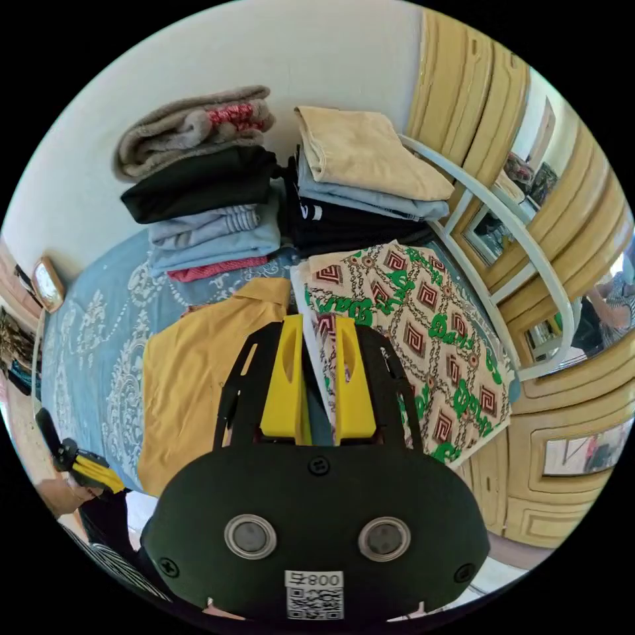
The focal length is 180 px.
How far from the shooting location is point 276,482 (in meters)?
0.039

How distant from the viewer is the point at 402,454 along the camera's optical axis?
0.046m

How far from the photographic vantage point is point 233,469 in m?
0.041

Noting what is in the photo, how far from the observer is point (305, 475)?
4.1 cm

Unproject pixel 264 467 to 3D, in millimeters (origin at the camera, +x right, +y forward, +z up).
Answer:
(-16, 43, -42)

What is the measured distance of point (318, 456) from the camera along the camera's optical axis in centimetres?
4.7

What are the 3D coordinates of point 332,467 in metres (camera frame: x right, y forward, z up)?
(0.004, 0.043, -0.042)

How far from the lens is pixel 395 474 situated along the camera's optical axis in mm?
41

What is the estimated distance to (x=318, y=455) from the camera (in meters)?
0.047

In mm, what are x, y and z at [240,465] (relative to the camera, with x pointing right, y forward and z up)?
(-24, 42, -42)

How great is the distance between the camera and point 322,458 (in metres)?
0.046

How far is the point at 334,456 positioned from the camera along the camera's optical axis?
0.153 ft
